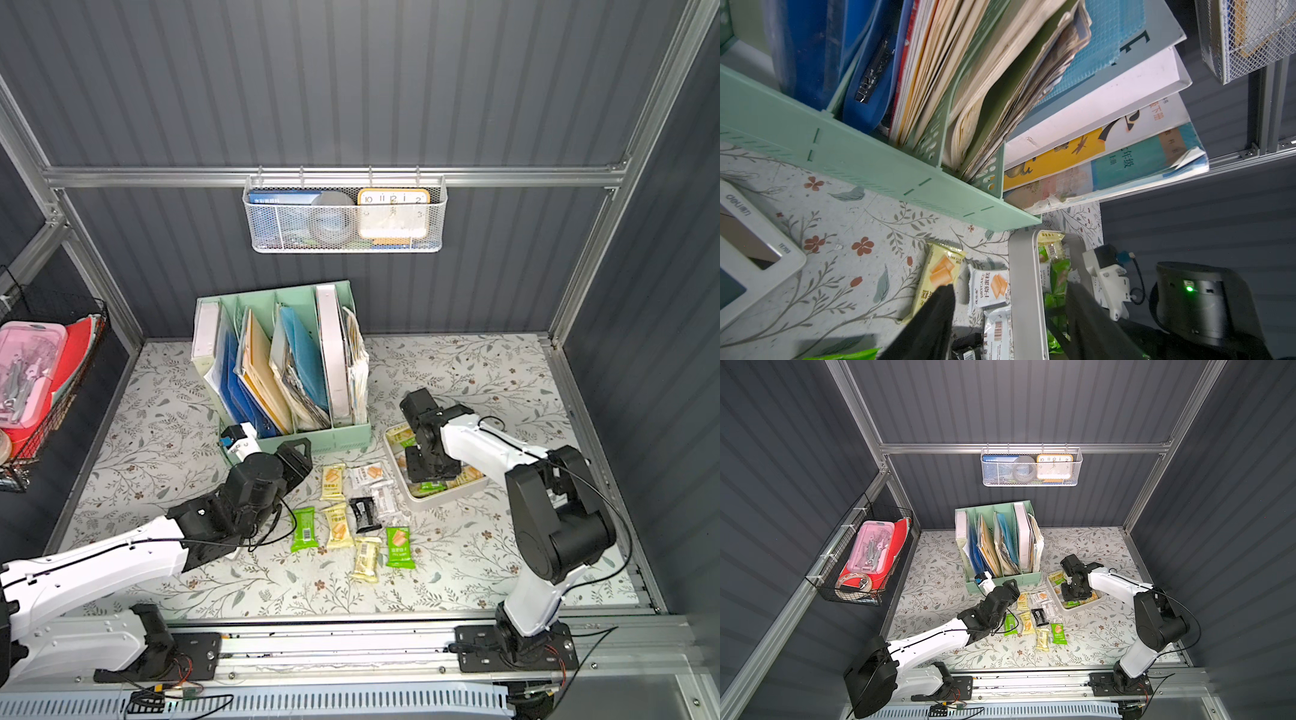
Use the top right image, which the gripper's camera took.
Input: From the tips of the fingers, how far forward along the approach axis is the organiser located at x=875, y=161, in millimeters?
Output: roughly 92 mm
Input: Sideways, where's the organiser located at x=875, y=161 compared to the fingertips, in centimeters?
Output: 10.8 cm to the left
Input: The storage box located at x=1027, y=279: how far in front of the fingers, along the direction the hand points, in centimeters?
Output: roughly 14.4 cm
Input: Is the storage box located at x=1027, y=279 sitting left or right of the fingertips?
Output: right
